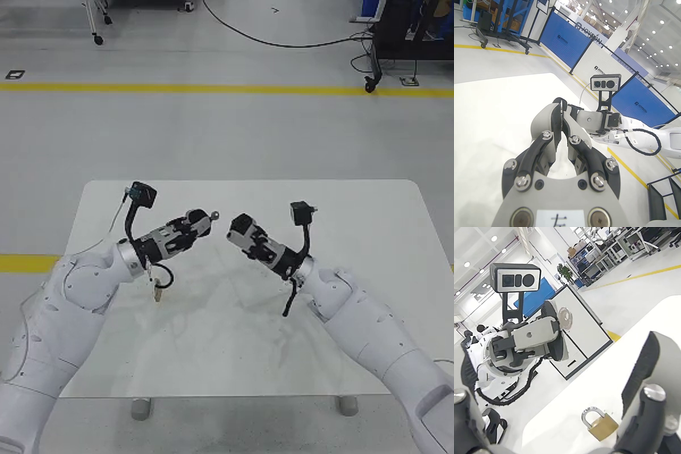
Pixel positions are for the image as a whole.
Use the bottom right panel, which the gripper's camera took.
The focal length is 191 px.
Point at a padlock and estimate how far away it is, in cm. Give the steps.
Pixel: (599, 424)
Edges: (588, 431), (606, 413)
Size in the image = sqrt((606 - 588)^2 + (431 - 413)^2) = 25 px
Actual size: about 4.4 cm
Distance = focal length * actual size / size in the image = 191 * 4.4 / 25 = 33.6 cm
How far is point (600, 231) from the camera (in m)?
6.03
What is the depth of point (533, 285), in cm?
27.1
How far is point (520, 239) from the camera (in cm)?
631.5
